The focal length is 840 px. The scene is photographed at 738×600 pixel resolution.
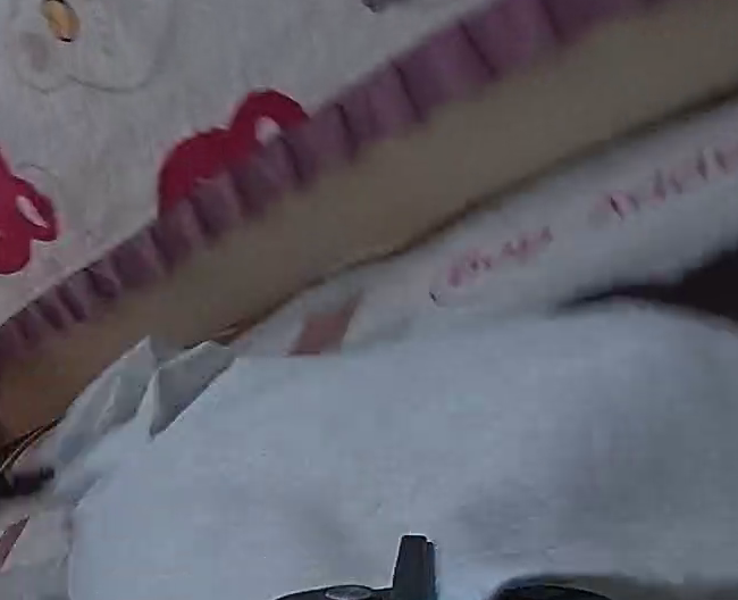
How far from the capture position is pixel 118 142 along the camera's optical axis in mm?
697

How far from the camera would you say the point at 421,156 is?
0.613m

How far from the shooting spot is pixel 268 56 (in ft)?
1.952

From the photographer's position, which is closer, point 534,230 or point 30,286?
point 534,230

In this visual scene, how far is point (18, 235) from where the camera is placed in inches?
32.11

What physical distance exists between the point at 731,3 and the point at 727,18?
1.0cm

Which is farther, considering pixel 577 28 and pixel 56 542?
pixel 56 542

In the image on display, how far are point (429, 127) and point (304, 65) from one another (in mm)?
100

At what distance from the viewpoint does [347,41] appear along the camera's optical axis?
0.566m

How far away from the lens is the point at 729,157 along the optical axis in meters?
0.439

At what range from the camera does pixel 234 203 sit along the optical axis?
0.695 meters

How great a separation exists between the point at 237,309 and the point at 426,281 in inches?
10.06

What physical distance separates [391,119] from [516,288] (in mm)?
173

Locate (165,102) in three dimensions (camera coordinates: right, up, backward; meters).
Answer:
(-0.163, 0.158, -0.653)

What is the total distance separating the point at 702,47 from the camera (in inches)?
19.10

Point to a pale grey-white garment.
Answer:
(561,439)

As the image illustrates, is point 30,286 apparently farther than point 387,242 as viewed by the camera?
Yes

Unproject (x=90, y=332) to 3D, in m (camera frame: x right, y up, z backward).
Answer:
(-0.302, -0.031, -0.885)
